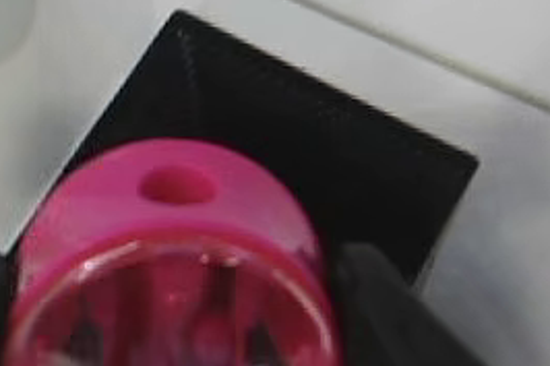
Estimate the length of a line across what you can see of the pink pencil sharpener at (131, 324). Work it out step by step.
Actual size ≈ 3.2 cm
Opposite edges: (11, 324), (331, 324)
Size in pixels = 331 - 11 = 320 px
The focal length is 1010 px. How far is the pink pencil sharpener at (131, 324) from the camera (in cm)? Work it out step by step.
Distance = focal length * actual size / size in pixels = 1010 * 3.2 / 320 = 10.1 cm
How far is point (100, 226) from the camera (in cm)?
10.4
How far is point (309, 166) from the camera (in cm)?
21.2
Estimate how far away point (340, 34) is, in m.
0.337
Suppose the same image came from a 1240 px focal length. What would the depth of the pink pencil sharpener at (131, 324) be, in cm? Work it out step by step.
Distance = focal length * actual size / size in pixels = 1240 * 3.2 / 320 = 12.4 cm
